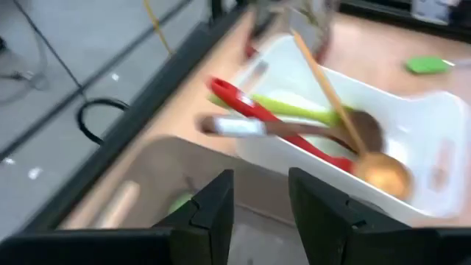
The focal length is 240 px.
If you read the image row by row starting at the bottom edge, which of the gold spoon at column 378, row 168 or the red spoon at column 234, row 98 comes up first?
the gold spoon

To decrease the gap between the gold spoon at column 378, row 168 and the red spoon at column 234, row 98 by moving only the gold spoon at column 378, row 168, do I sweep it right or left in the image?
left

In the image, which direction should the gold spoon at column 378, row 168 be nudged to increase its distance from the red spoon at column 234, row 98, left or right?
right

